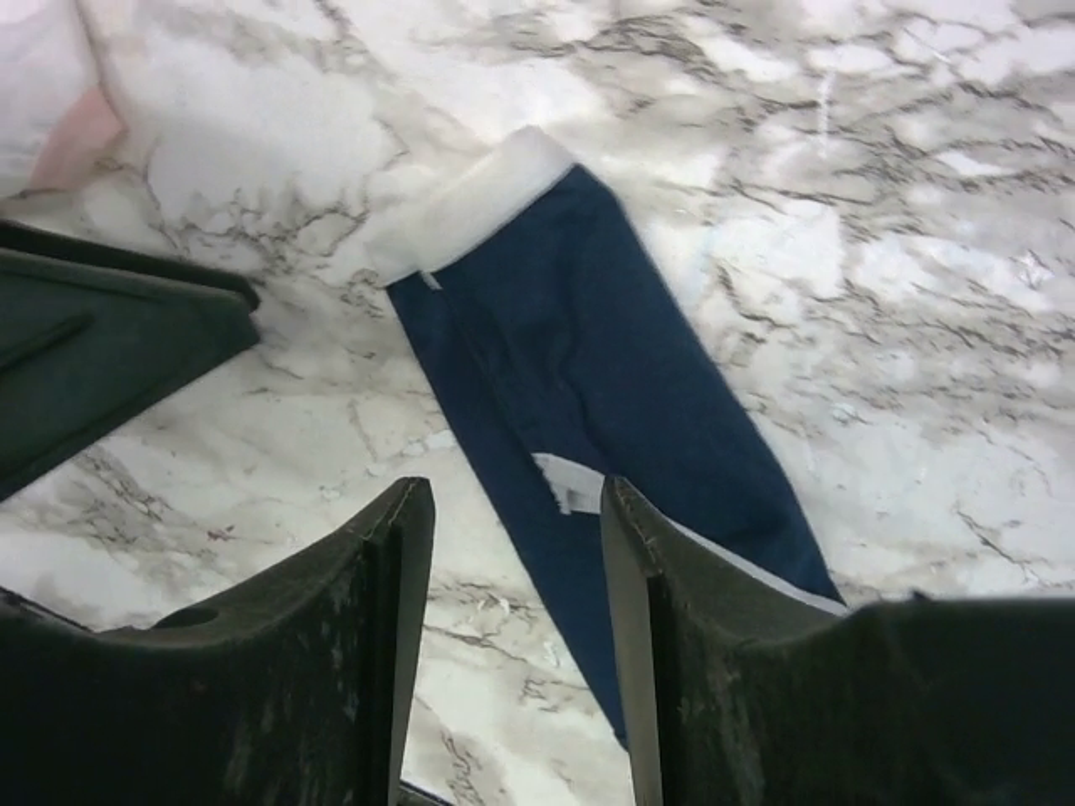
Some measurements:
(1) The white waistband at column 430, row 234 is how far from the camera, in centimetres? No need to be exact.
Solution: about 23 centimetres
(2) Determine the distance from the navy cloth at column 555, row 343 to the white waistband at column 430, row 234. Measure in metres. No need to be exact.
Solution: about 0.06 metres
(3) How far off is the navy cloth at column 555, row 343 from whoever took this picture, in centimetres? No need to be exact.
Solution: about 22 centimetres
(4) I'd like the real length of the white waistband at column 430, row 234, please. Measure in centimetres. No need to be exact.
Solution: about 8 centimetres
